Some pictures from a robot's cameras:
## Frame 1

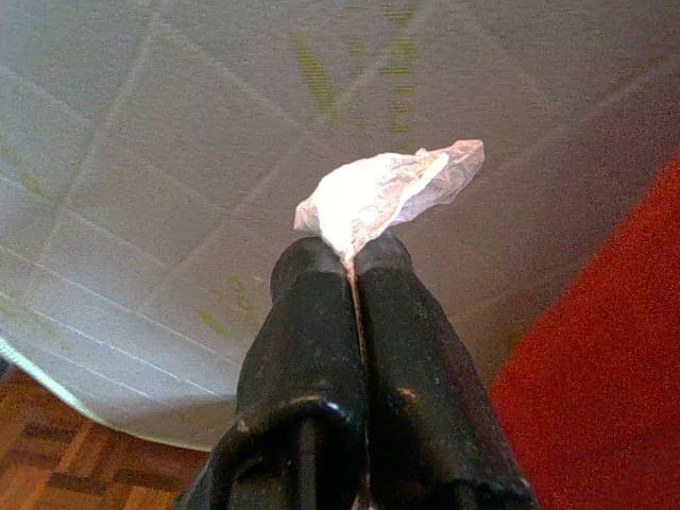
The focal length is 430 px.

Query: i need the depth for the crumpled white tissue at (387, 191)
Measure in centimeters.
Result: 9.7
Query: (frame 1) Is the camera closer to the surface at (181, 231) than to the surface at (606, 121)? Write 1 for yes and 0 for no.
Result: 0
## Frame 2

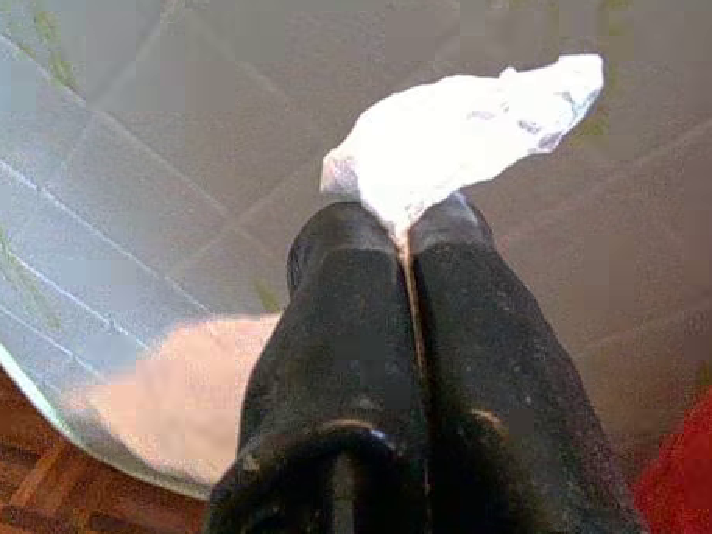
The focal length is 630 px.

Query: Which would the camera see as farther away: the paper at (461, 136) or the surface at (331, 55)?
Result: surface at (331, 55)
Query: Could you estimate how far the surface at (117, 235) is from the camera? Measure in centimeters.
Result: 46.0
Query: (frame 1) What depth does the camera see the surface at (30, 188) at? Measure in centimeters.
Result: 32.4
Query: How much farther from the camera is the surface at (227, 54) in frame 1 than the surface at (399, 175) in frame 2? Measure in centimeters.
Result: 12.9
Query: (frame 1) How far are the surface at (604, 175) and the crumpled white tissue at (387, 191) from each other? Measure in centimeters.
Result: 18.5
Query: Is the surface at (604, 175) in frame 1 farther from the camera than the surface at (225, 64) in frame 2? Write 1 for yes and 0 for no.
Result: 0
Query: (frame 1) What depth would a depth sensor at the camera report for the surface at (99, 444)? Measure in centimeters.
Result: 81.6
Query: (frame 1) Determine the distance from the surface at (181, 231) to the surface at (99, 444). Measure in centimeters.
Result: 71.0
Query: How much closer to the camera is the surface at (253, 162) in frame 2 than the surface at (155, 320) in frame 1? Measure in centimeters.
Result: 7.0
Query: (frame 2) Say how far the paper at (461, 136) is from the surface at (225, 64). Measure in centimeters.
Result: 25.9
